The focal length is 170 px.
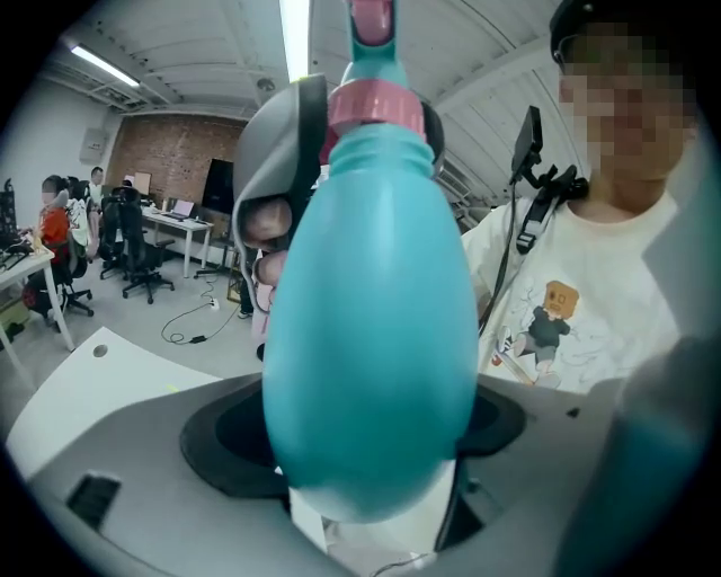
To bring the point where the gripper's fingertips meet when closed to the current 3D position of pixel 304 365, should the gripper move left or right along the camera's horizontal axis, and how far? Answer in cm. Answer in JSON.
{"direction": "left", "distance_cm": 2.6}

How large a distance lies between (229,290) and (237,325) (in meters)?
0.68

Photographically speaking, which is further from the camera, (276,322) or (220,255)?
(220,255)

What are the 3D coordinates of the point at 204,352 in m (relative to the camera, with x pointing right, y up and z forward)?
(-1.401, -0.573, 1.180)

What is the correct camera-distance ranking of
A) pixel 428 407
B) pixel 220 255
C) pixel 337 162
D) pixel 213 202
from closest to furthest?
pixel 428 407 < pixel 337 162 < pixel 213 202 < pixel 220 255

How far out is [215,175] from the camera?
1731mm

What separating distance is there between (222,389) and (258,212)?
0.256 feet

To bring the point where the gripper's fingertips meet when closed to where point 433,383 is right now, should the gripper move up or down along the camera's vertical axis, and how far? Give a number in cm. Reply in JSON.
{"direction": "up", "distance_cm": 2.3}

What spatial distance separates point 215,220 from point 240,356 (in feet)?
7.70

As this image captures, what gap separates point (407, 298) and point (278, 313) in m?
0.05

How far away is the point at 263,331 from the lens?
1352 mm

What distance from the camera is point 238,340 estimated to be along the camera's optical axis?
1522 mm

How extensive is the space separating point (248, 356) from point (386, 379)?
186.3 centimetres

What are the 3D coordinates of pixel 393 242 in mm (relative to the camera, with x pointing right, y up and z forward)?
(11, 15, 52)

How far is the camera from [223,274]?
245.5cm

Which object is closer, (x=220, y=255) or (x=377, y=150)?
(x=377, y=150)

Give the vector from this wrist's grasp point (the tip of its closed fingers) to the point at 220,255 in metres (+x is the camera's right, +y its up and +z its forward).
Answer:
(-2.422, 0.648, 2.353)

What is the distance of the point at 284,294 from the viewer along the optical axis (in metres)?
0.06

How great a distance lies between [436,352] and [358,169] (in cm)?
7.4

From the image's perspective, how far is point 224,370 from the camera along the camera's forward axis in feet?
3.80

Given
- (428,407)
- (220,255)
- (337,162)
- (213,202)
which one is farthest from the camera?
(220,255)

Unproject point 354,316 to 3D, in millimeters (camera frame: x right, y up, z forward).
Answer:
(-1, -8, 49)

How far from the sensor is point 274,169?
56mm

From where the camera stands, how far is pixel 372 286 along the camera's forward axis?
4.9cm

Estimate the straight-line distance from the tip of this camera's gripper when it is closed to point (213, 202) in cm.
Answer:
305.0

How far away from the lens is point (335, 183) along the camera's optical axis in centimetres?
6.2

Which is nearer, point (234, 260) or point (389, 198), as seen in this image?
point (389, 198)
